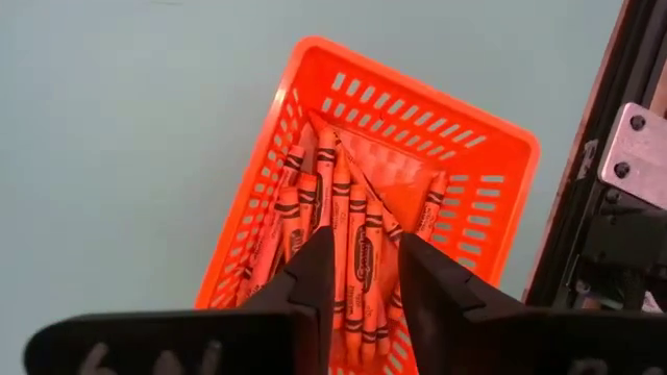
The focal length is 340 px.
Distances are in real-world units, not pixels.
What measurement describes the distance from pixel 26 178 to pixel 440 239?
0.215 m

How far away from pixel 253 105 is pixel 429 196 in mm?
110

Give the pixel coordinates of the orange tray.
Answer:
(490, 156)

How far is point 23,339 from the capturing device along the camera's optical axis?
16.4 cm

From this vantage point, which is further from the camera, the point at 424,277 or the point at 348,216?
the point at 348,216

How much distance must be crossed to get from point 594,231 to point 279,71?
0.189m

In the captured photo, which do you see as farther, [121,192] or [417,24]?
[417,24]

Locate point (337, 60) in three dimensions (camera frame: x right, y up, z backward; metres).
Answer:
(-0.001, 0.051, -0.135)

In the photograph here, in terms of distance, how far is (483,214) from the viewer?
0.163 m

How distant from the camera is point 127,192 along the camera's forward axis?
0.173 metres

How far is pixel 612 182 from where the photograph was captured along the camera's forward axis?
0.195 m

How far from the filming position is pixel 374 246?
0.170 m

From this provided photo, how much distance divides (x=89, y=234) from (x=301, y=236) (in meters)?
0.109

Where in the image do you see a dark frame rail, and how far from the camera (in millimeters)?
(584, 208), 196 millimeters

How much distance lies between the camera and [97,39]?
17.2 centimetres

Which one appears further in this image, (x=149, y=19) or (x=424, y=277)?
(x=149, y=19)

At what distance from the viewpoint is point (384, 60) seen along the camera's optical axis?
194 millimetres

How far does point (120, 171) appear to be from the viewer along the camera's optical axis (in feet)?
0.565

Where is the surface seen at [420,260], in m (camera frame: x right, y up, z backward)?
(0.020, -0.018, -0.082)
